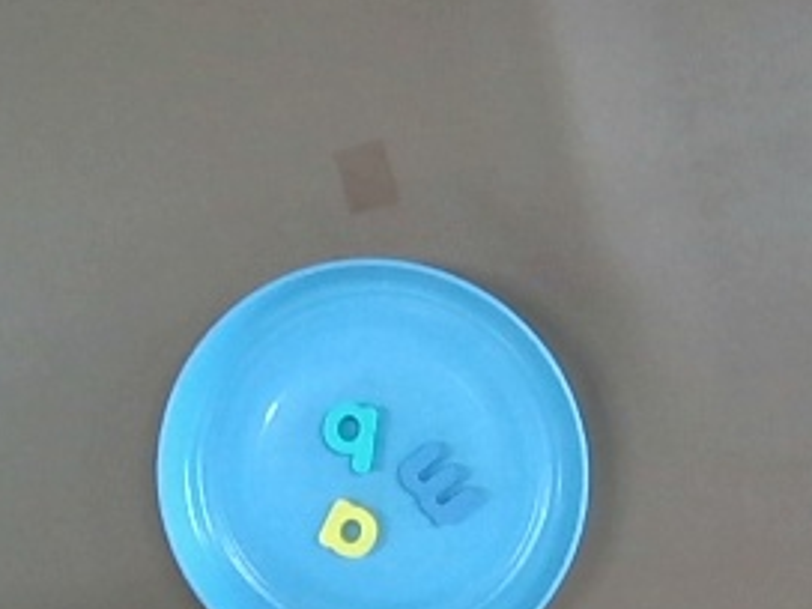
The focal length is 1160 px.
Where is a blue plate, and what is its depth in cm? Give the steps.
Position in the image: (377, 473)
Opposite edges: (159, 474), (586, 474)
Size in pixels = 586 − 159 = 427 px
Physical size ≈ 19.6 cm
Distance = focal length × physical size ÷ size in pixels = 1160 × 19.6 ÷ 427 = 53.2 cm
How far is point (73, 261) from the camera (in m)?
0.544
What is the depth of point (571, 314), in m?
0.543
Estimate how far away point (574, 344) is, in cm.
54.5
